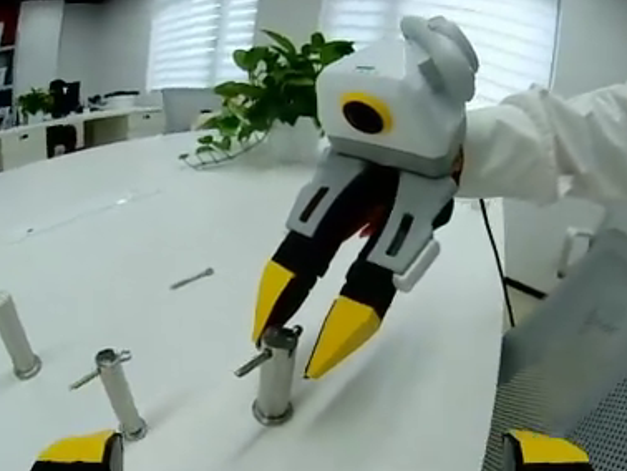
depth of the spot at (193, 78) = 323.7 cm
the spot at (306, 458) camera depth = 17.4 cm
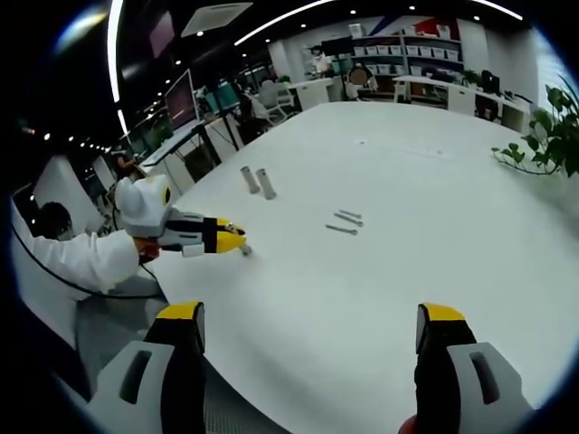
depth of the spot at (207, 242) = 23.9 cm
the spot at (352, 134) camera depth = 55.2 cm
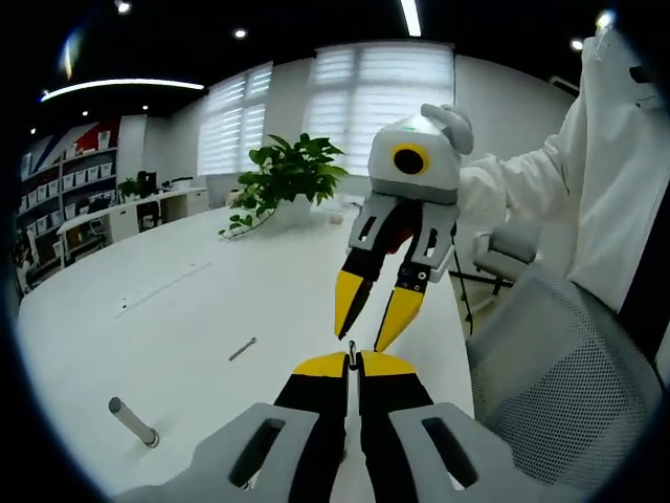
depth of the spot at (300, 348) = 27.4 cm
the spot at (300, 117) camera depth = 227.9 cm
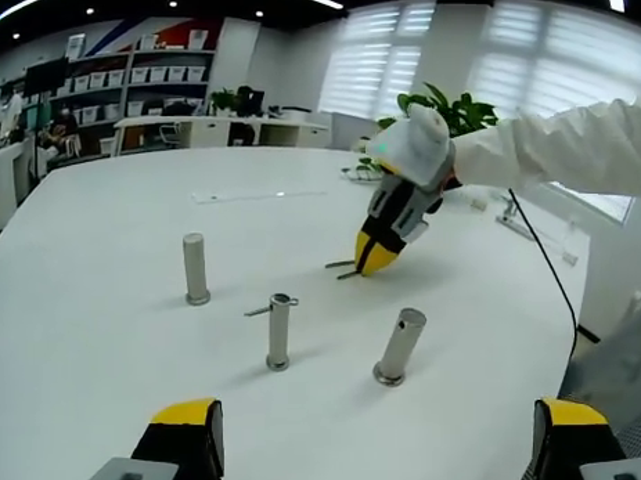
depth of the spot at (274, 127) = 350.5 cm
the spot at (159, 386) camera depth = 17.2 cm
